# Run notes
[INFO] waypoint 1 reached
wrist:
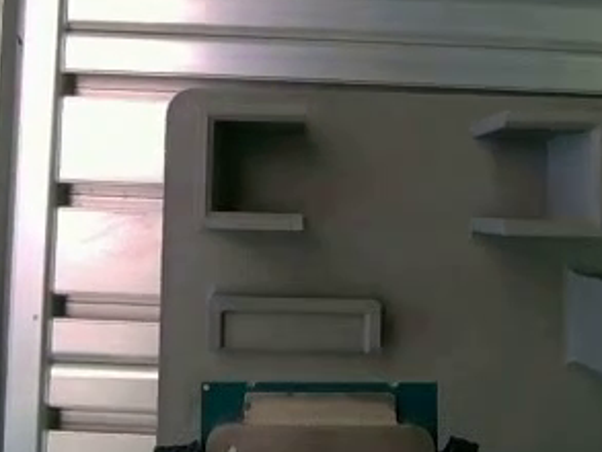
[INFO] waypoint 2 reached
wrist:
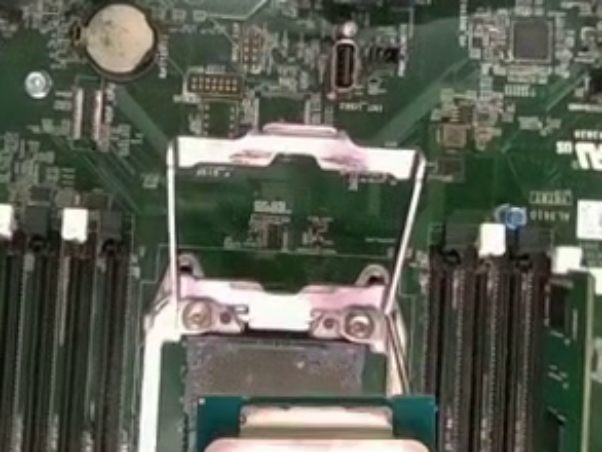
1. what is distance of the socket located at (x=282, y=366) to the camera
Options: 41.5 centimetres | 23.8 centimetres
23.8 centimetres
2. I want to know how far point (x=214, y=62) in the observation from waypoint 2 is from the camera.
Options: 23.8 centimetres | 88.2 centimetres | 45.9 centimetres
23.8 centimetres
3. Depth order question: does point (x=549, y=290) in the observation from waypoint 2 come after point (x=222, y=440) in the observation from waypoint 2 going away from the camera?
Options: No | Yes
Yes
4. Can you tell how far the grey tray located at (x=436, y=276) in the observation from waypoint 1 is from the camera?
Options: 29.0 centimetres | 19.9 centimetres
29.0 centimetres
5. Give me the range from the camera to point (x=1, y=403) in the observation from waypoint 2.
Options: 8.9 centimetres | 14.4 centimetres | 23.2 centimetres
23.2 centimetres
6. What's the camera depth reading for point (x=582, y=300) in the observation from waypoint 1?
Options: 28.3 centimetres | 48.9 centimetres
28.3 centimetres
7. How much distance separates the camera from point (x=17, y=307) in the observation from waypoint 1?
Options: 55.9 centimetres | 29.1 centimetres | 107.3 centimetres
29.1 centimetres
